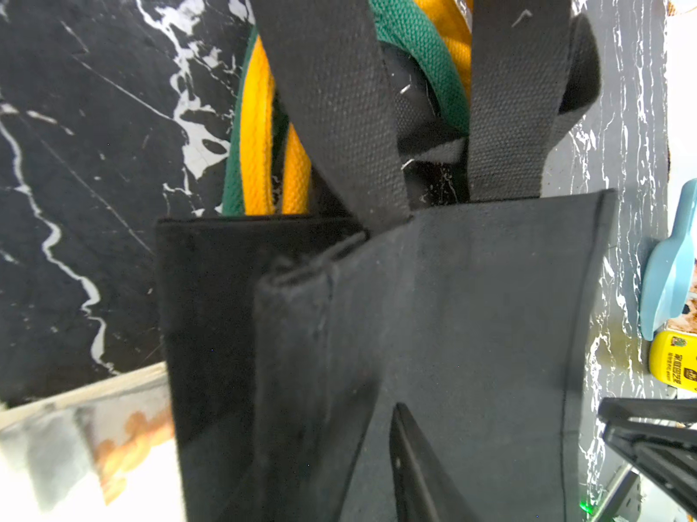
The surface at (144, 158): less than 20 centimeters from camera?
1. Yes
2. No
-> 1
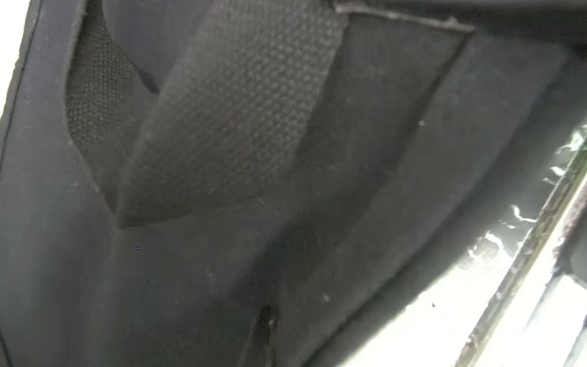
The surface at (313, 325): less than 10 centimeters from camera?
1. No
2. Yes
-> 2
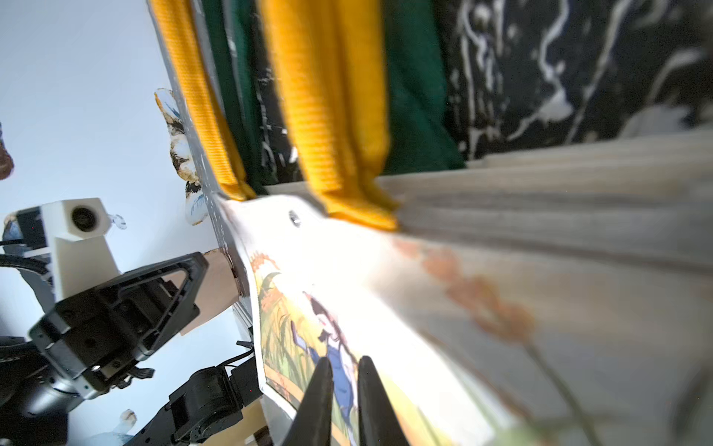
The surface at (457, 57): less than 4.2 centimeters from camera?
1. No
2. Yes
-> 1
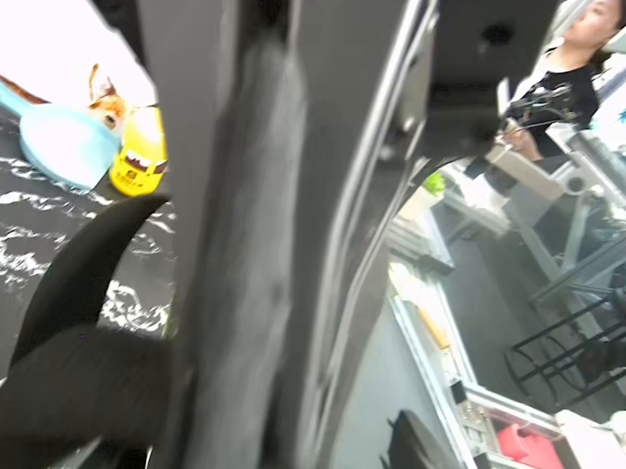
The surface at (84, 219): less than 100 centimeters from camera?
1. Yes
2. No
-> 1
